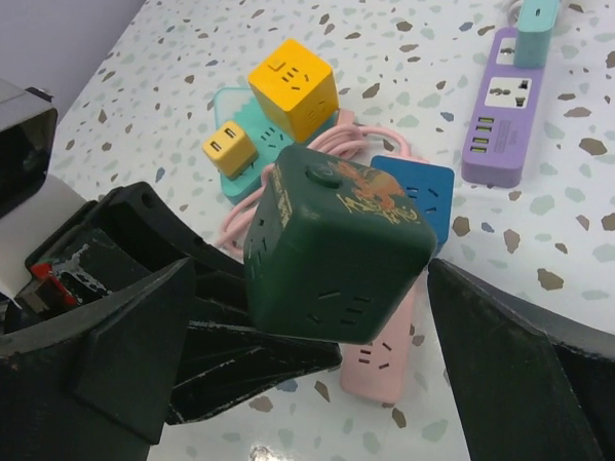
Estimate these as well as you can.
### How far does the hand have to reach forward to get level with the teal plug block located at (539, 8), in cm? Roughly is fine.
26

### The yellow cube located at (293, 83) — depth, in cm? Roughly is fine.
36

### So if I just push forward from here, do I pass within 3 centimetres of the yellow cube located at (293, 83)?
No

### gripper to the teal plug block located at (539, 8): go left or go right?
right

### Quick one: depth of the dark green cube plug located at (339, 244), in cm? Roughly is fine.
12

